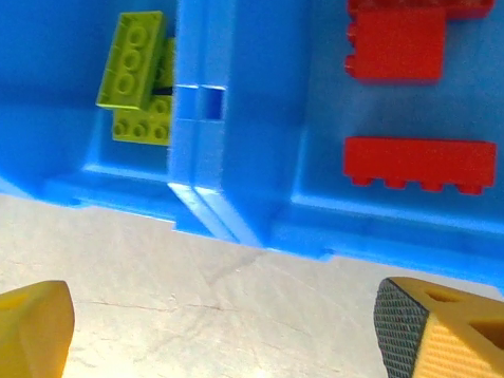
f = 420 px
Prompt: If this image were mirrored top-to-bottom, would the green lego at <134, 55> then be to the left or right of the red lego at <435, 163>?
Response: left

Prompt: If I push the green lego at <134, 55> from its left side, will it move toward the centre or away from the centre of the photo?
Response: toward the centre

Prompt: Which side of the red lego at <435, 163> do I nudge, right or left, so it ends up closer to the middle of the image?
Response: right

